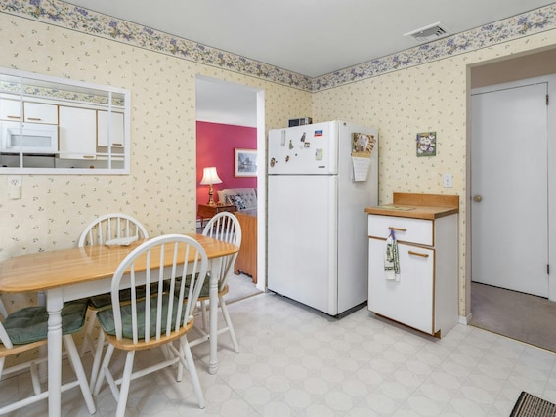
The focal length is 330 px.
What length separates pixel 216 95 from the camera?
177 inches

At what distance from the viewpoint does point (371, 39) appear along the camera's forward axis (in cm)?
262

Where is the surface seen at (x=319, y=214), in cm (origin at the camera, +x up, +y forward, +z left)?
(-5, 270, -33)

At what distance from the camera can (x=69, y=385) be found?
63.4 inches

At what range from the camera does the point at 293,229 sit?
9.66 ft

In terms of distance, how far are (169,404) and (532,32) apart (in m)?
3.20

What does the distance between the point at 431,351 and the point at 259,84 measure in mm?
2601

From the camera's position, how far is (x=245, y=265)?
384 centimetres

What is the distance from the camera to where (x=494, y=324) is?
2624mm

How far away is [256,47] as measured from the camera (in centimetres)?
275

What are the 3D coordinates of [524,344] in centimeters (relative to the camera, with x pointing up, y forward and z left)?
(-94, 232, -170)

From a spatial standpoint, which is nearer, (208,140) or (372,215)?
(372,215)

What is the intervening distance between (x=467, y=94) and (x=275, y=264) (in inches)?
84.0

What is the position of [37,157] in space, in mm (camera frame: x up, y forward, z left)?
(312, 1971, 1478)

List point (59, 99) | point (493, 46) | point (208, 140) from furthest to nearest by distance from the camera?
point (208, 140) > point (493, 46) > point (59, 99)

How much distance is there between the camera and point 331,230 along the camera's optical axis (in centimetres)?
263

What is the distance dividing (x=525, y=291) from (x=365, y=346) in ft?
6.73

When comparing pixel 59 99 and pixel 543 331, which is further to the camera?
pixel 543 331

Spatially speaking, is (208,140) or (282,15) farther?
(208,140)

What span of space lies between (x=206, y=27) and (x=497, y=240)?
3369 mm

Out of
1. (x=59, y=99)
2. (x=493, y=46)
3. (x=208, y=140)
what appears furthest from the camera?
(x=208, y=140)

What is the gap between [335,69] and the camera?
3315mm

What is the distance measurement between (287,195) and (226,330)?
1.28 m
